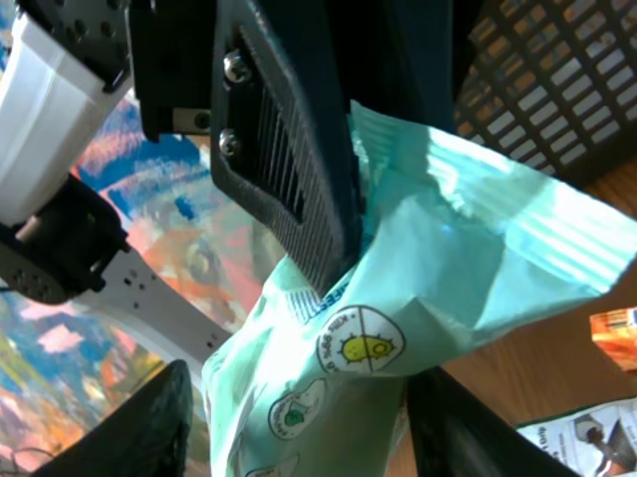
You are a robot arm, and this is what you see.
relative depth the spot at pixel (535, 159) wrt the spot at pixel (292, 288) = 0.406 metres
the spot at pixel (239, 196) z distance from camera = 0.116 metres
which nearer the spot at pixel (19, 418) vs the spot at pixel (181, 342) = the spot at pixel (181, 342)
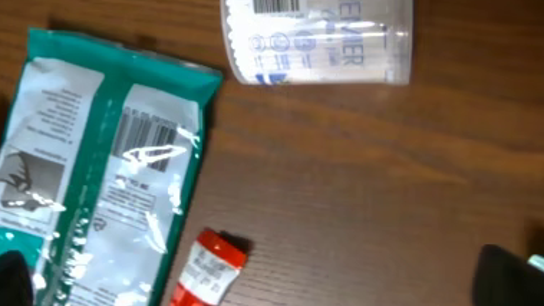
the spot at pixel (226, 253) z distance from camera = 0.273 metres
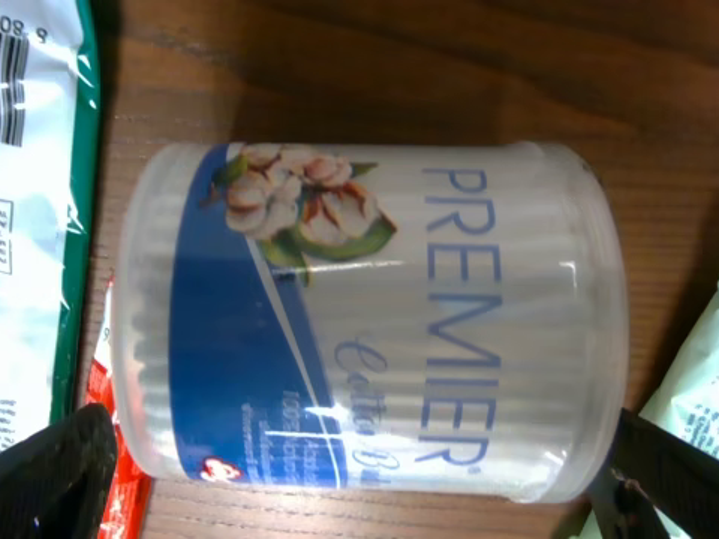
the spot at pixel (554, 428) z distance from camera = 0.076 metres
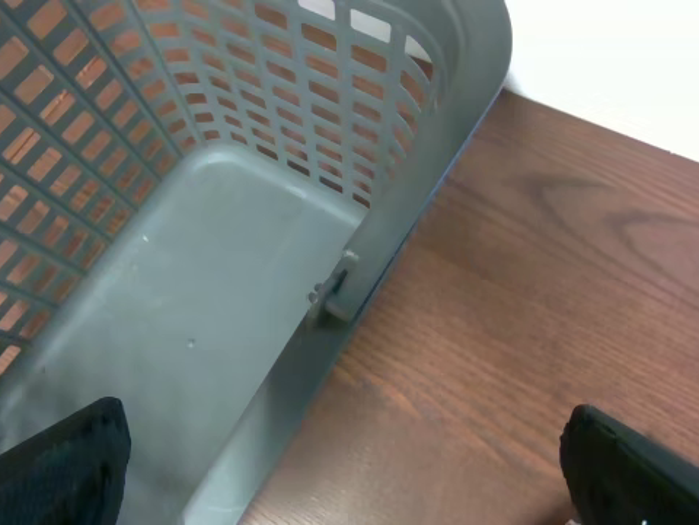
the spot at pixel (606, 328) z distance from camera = 0.424 metres
